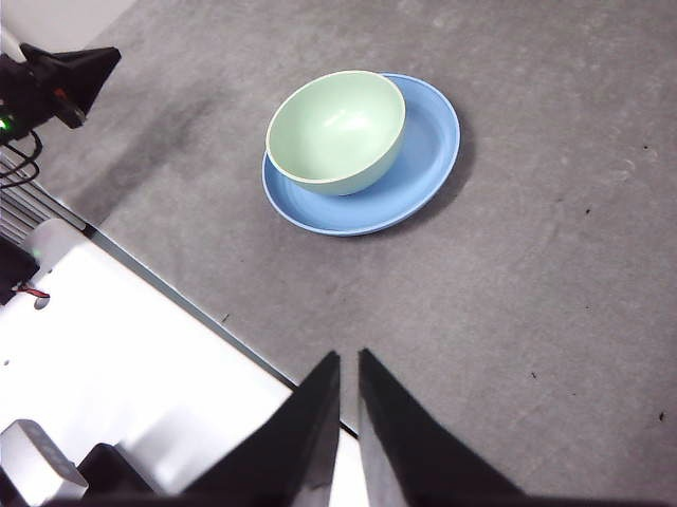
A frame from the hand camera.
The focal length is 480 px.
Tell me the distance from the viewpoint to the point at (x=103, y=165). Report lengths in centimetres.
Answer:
59.4 centimetres
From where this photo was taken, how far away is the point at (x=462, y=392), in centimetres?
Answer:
35.5 centimetres
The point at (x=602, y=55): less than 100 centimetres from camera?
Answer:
Yes
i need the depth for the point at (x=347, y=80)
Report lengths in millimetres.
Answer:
471 millimetres
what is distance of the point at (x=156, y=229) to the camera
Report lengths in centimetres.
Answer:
51.9 centimetres
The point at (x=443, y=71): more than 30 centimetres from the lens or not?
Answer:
Yes
